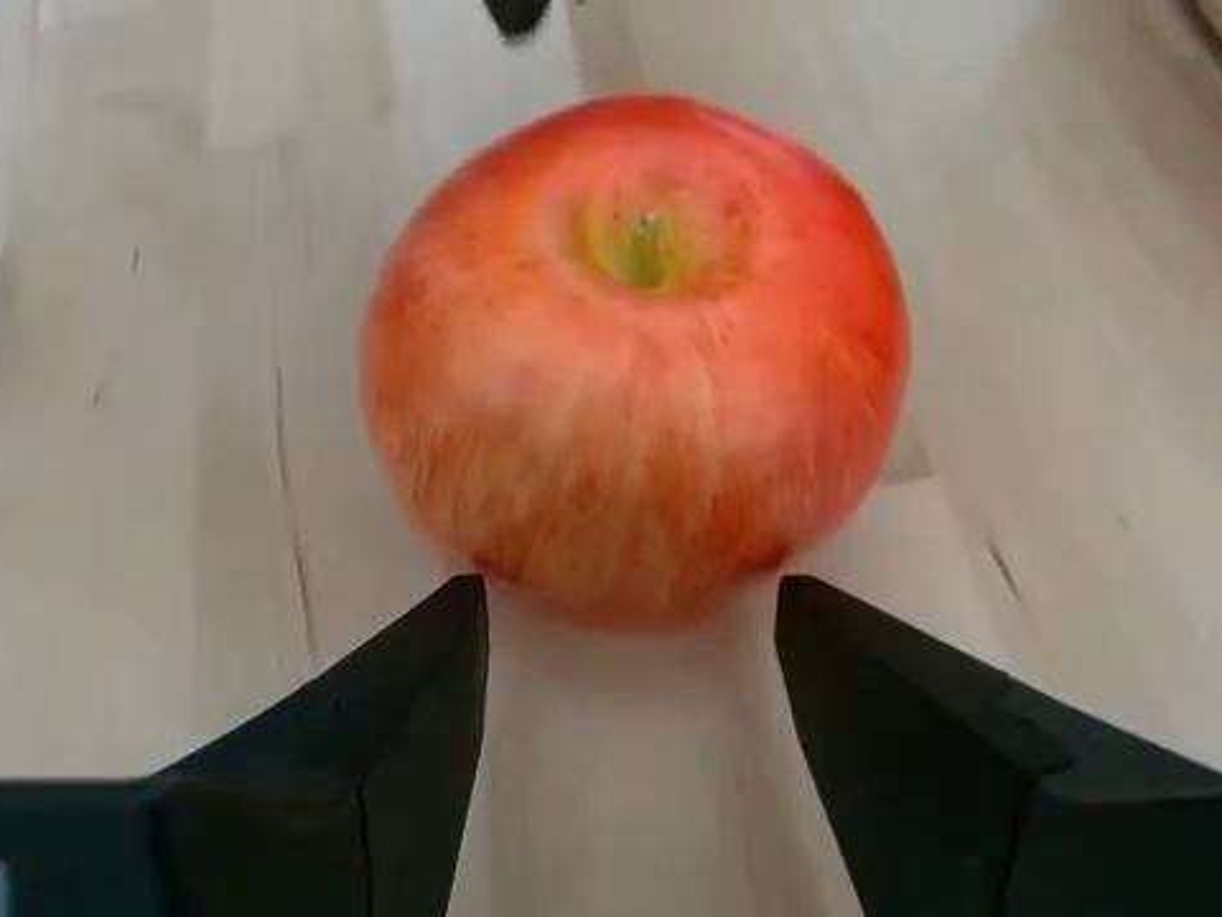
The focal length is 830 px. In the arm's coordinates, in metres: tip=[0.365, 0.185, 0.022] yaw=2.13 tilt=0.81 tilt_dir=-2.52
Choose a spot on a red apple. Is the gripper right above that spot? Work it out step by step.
Red apple: at (632, 383)
Going straight down, the gripper lands at: (650, 604)
Gap right in the picture ≈ -0.002 m
Gap up in the picture ≈ 0.016 m
Picture right, in the arm's axes = (cos(yaw), sin(yaw)) = (cos(2.13), sin(2.13)) = (-0.531, 0.848)
Picture up, in the arm's axes = (-sin(yaw), cos(yaw)) = (-0.848, -0.531)
Move = gap right · picture right + gap up · picture up = -0.002 · (-0.531, 0.848) + 0.016 · (-0.848, -0.531) = (-0.013, -0.010) m
Goal = tip + move = (0.365, 0.185) + (-0.013, -0.010) = (0.352, 0.175) m
Distance to move = √((-0.013)² + (-0.010)²) = 0.016 m
Lined up (within 0.02 m)? 0.016 < 0.02, so yes
